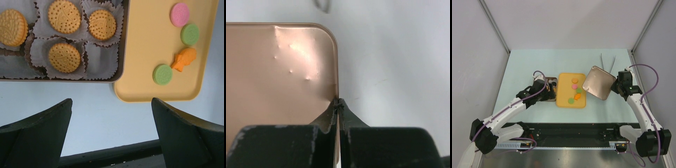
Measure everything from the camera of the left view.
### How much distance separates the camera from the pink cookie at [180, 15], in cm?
I'd say 27.5 centimeters.

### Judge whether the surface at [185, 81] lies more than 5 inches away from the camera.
yep

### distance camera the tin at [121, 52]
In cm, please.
Its depth is about 22.3 centimeters.

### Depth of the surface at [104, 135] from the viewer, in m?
0.285 meters or so.

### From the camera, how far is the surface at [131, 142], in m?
0.310 meters or so.

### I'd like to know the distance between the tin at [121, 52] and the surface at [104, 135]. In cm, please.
About 17.3 centimeters.

